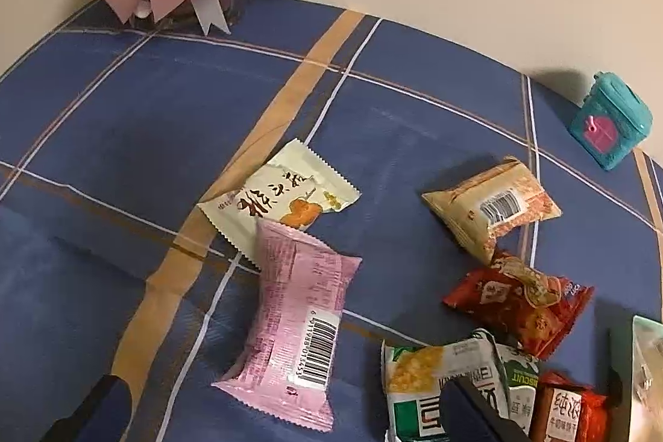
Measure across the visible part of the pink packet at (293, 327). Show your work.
Actual size ~ 9.9 cm
Edge pixels: (270, 416), (317, 239)
Size in the image = sqrt((317 - 270)**2 + (416 - 239)**2) = 183 px
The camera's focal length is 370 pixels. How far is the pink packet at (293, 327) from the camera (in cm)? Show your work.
Depth = focal length * actual size / size in the image = 370 * 9.9 / 183 = 20.0 cm
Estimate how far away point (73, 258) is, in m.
0.233
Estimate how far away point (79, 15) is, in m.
0.398
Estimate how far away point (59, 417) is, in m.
0.189
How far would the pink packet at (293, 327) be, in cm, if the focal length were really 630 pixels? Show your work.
Depth = focal length * actual size / size in the image = 630 * 9.9 / 183 = 34.1 cm
